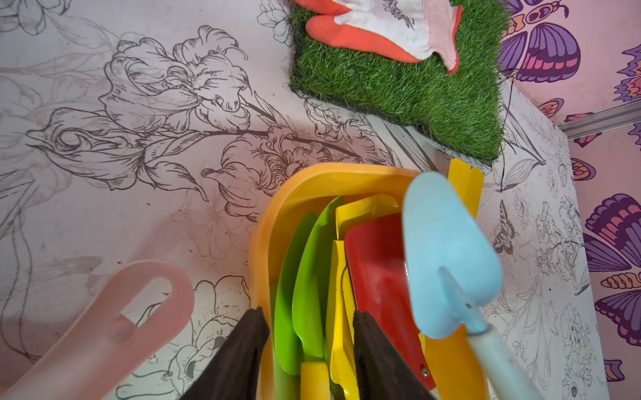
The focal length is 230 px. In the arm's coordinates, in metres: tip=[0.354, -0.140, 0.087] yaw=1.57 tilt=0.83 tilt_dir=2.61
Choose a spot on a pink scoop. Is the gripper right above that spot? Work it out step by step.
Pink scoop: pixel (103, 347)
Where the gripper would land: (289, 311)
Gap right in the picture ≈ -0.076 m
Gap up in the picture ≈ -0.009 m
Picture right, in the arm's axes = (cos(yaw), sin(yaw)) = (cos(1.57), sin(1.57)) = (0.001, 1.000)
Picture up, in the arm's axes = (-sin(yaw), cos(yaw)) = (-1.000, 0.001)
Move = gap right * picture right + gap up * picture up = -0.076 * (0.001, 1.000) + (-0.009) * (-1.000, 0.001) = (0.009, -0.076) m
New position = tip + move = (0.354, -0.140) + (0.009, -0.076) = (0.363, -0.216) m
Length of the move = sqrt(0.009^2 + (-0.076)^2) = 0.077 m
Lined up (within 0.02 m)? 0.077 >= 0.02, so no
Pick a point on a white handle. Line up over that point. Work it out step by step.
White handle: pixel (512, 385)
Where the gripper would land: (289, 311)
Gap right in the picture ≈ 0.098 m
Gap up in the picture ≈ -0.033 m
Picture right, in the arm's axes = (cos(yaw), sin(yaw)) = (cos(1.57), sin(1.57)) = (0.001, 1.000)
Picture up, in the arm's axes = (-sin(yaw), cos(yaw)) = (-1.000, 0.001)
Move = gap right * picture right + gap up * picture up = 0.098 * (0.001, 1.000) + (-0.033) * (-1.000, 0.001) = (0.033, 0.098) m
New position = tip + move = (0.354, -0.140) + (0.033, 0.098) = (0.387, -0.042) m
Length of the move = sqrt(0.033^2 + 0.098^2) = 0.103 m
Lined up to begin with (within 0.02 m)? 0.103 >= 0.02, so no
